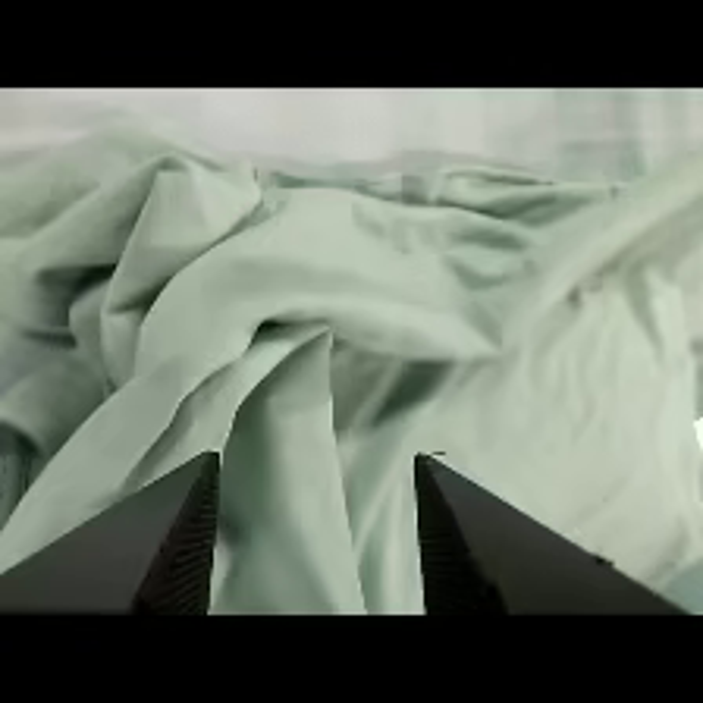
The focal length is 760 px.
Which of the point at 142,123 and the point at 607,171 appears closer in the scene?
the point at 142,123

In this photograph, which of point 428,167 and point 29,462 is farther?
point 428,167

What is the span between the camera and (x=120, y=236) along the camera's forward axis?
0.957ft

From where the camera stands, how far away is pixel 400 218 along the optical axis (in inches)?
15.64

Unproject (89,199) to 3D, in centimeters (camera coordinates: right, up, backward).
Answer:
(-9.0, 6.2, -28.6)

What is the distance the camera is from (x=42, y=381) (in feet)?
0.907

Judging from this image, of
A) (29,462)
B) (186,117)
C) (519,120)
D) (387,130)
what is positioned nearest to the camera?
(29,462)

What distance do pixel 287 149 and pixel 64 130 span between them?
0.351 ft

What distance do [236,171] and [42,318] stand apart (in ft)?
0.360

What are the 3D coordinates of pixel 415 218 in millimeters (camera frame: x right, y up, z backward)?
(47, 78, -405)

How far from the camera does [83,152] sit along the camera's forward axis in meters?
0.294

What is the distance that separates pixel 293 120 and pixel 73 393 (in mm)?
169

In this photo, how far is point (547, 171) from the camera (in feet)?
1.613

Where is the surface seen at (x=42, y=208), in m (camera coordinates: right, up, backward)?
(-0.107, 0.058, -0.284)

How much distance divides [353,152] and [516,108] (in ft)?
0.478

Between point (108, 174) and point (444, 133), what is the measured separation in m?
0.207

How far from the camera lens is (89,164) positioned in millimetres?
295

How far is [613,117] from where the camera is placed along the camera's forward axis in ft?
1.785

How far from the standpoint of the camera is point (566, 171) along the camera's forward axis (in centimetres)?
50.5

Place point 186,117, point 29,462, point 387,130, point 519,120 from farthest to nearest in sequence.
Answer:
point 519,120 > point 387,130 > point 186,117 > point 29,462

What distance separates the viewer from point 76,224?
0.928 feet

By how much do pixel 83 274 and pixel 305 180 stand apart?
0.125 metres

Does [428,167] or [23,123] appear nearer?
[23,123]
